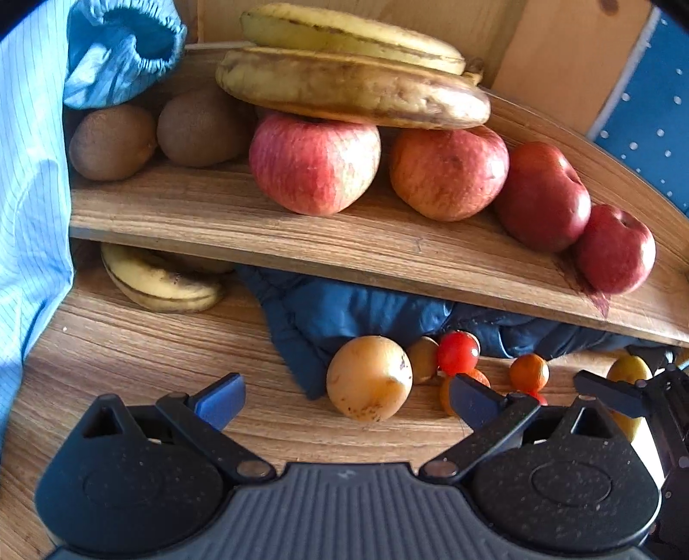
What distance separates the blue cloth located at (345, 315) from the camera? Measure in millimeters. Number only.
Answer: 173
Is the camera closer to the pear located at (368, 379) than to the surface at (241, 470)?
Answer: No
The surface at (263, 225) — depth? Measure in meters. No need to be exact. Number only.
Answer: 0.16
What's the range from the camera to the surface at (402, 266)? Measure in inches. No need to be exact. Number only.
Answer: 6
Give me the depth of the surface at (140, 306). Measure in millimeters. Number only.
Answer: 186
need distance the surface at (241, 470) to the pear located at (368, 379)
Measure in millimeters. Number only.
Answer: 100
